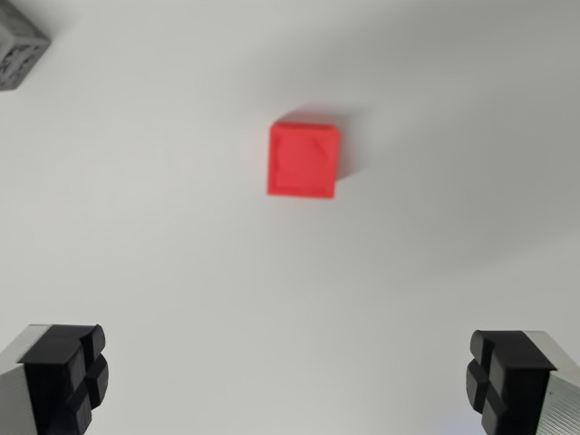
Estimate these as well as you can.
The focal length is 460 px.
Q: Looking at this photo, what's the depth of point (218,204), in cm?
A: 41.7 cm
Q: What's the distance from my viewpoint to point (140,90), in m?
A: 0.389 m
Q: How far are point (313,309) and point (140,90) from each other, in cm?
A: 25.3 cm
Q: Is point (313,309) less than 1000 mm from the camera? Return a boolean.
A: True
